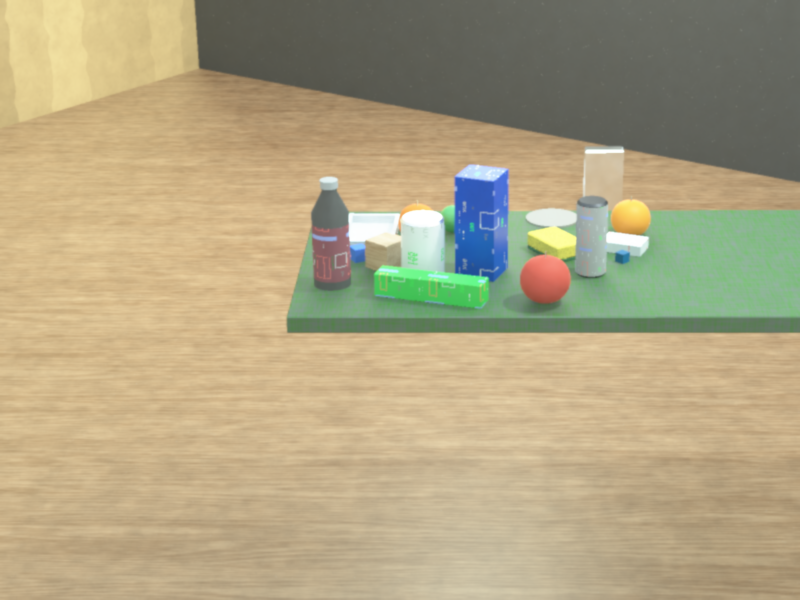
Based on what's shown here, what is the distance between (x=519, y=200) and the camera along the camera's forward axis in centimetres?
510.9

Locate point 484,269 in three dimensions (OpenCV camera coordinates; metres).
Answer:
(0.144, -0.052, 2.720)

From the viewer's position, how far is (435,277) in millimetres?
2638

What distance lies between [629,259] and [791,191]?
2.51 m

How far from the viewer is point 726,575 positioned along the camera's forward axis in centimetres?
306.1

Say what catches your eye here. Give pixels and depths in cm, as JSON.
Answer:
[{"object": "coaster", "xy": [551, 218], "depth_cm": 300.1}, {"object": "bottle", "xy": [330, 239], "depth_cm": 266.4}]

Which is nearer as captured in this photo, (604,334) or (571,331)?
(571,331)

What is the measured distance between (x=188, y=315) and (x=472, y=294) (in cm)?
181.6

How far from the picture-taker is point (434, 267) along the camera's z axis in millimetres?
2708

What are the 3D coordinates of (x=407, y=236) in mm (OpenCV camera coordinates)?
(13, -107, 2692)

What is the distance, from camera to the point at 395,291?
2.66 meters

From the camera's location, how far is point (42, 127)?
5.98 m

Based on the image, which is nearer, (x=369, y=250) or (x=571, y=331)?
(x=571, y=331)

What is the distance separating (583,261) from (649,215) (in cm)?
24.0

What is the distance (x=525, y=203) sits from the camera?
5.08 metres

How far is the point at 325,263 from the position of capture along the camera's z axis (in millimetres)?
2682

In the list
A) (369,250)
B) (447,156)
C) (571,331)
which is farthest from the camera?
(447,156)

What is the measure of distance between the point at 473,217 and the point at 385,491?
2.945 feet
